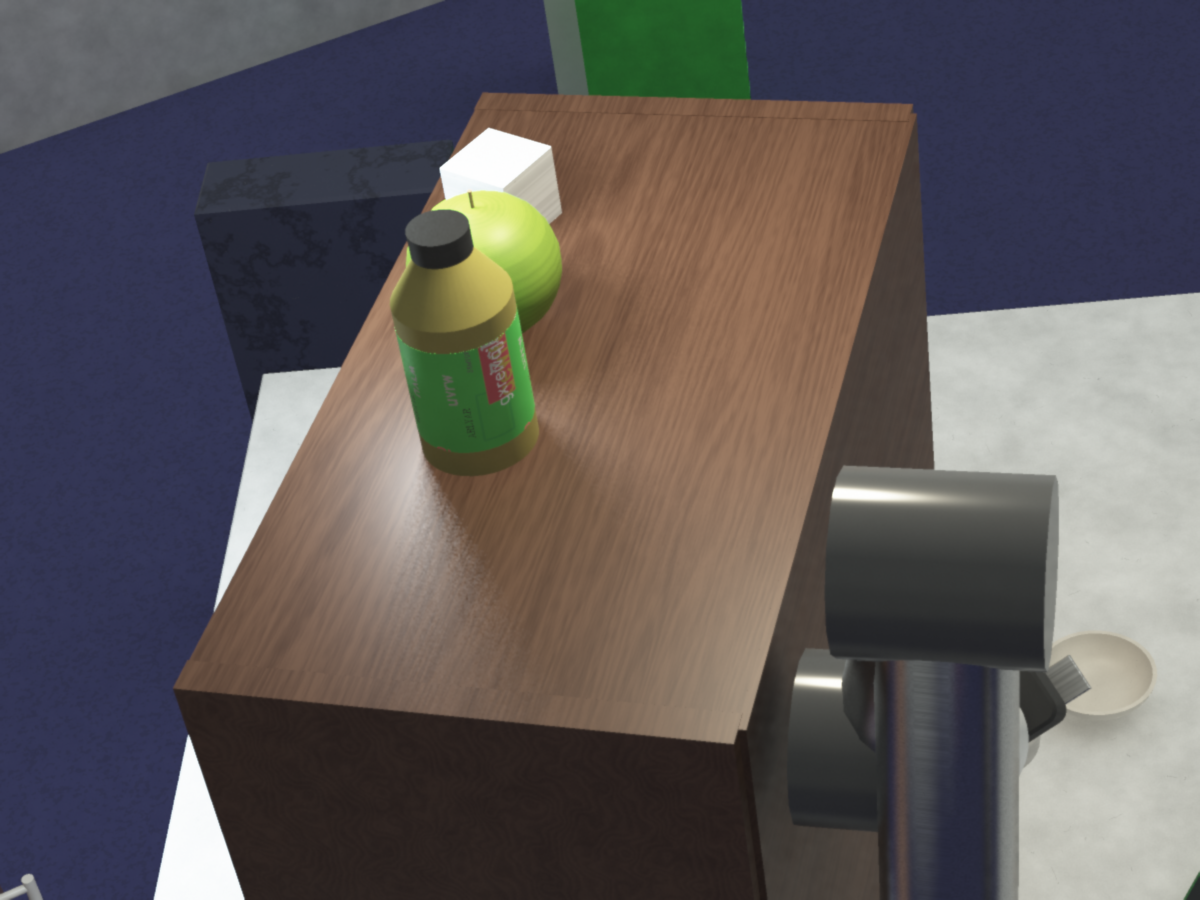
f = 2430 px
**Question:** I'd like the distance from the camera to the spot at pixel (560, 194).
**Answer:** I'd say 136 centimetres.

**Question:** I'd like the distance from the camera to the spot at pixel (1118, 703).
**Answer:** I'd say 169 centimetres.

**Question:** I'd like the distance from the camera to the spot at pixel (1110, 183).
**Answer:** I'd say 371 centimetres.

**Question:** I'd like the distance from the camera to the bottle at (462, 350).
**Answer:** I'd say 113 centimetres.

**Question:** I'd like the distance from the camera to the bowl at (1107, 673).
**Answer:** I'd say 171 centimetres.

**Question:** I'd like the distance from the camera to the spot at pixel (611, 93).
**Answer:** I'd say 377 centimetres.

